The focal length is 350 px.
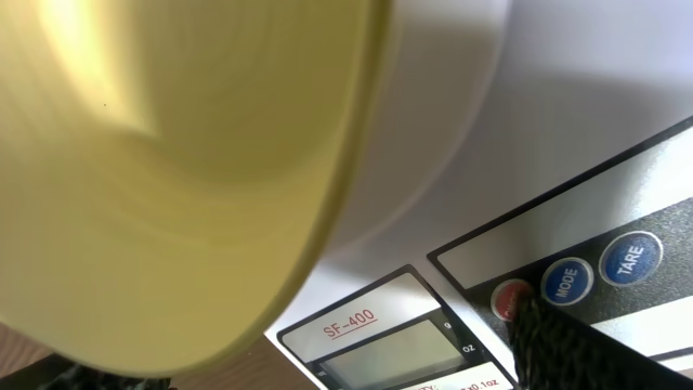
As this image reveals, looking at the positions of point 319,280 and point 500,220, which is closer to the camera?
point 500,220

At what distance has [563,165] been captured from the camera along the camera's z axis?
77mm

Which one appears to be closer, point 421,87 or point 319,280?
point 421,87

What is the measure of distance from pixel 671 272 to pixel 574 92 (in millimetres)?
47

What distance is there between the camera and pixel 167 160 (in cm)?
9.6

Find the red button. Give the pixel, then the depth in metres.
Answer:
(508, 297), 0.095 metres

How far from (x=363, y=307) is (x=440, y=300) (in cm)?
2.5

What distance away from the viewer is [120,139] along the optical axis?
0.315ft

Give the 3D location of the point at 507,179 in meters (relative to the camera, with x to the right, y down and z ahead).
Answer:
(0.037, -0.004, 0.082)

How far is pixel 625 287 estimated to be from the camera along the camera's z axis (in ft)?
0.273

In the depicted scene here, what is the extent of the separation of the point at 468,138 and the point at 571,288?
4.7 centimetres

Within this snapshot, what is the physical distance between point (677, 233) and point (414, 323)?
6.9cm

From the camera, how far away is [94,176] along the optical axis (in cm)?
9.1

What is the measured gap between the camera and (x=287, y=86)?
85mm

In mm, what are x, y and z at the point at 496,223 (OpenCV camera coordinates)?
(37, 7, 87)

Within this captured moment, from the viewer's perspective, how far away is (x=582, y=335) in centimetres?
7.3

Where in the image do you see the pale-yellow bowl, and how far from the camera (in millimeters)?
(162, 163), 96 millimeters

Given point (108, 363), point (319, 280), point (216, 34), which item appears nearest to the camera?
point (108, 363)

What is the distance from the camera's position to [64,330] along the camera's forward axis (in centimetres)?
6.7

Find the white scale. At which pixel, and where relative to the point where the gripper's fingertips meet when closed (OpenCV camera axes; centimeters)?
[521,129], offset (3.9, -4.8, -1.8)
